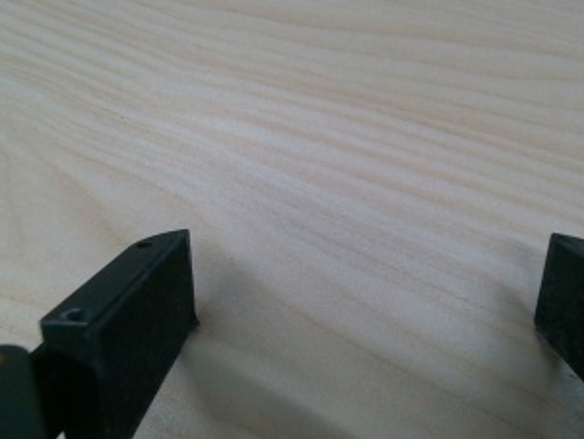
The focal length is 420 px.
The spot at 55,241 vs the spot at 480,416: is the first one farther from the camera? Yes.
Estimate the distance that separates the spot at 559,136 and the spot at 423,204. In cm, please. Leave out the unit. 4.9
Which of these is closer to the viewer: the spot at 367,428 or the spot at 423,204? spot at 367,428
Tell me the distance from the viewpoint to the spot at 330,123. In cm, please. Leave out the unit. 12.6
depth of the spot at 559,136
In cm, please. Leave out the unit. 11.8
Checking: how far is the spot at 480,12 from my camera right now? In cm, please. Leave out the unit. 14.7
